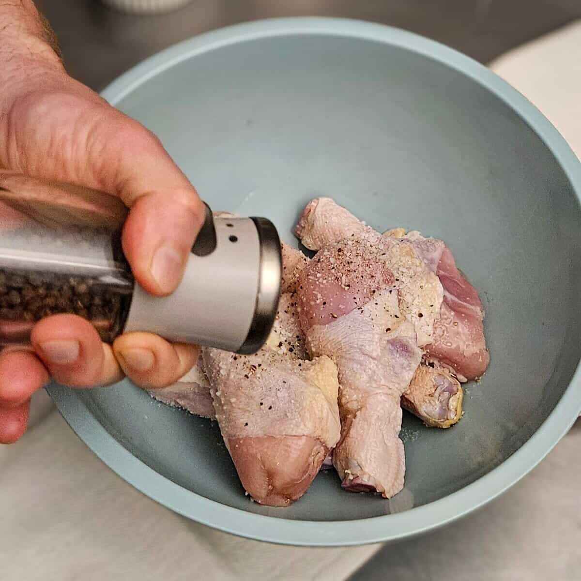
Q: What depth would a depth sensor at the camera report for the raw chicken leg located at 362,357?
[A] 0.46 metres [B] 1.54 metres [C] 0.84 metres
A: [A] 0.46 metres
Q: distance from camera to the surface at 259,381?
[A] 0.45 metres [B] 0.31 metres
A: [A] 0.45 metres
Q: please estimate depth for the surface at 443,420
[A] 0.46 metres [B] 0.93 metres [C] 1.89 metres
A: [A] 0.46 metres
